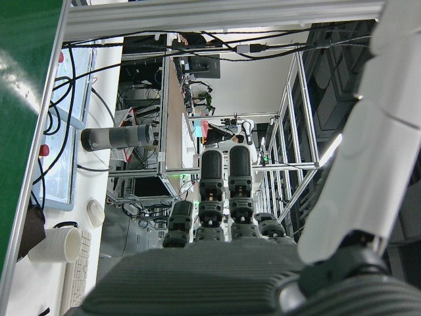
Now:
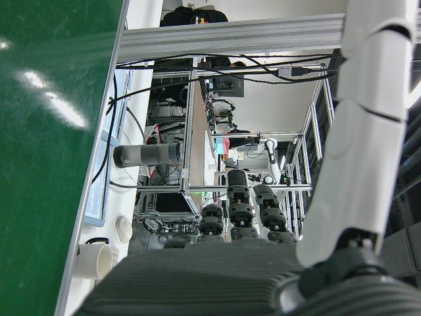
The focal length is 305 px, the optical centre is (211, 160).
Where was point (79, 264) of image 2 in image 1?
[47, 248]
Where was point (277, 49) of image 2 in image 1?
[236, 25]
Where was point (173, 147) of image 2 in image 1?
[143, 129]
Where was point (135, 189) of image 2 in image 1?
[106, 172]
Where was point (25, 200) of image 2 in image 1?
out of view
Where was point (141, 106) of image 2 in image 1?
[110, 88]
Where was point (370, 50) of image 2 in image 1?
moved
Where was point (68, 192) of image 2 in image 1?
[7, 171]
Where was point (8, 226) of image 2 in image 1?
out of view
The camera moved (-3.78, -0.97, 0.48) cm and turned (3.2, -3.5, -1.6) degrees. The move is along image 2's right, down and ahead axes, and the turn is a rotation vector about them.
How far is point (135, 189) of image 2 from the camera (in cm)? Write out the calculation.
Same point in image 1: (106, 172)
Lens distortion: small
Corrected for the turn = (106, 172) rotated by (-3.2, 3.5, 1.6) degrees = (126, 186)
Parallax in x = 126 - 135 = -9 px, too small to triangulate
Depth by eye ≈ 122.7 cm
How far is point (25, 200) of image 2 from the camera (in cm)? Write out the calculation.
Same point in image 1: out of view, so can't triangulate
Depth by eye ≈ 23.6 cm
